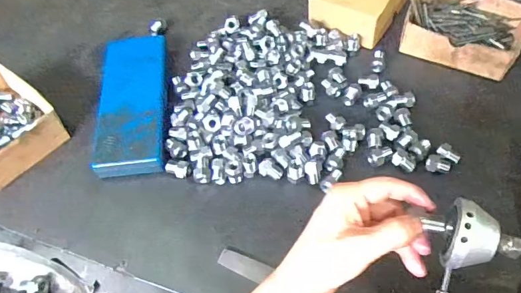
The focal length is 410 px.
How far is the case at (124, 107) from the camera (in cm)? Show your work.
Endpoints: (134, 36), (126, 176)
Actual span ≈ 19.5 cm
Apparent span = √((134 - 126)² + (176 - 36)²) = 140 px
Depth = focal length × actual span / apparent span = 410 × 19.5 / 140 = 57.1 cm
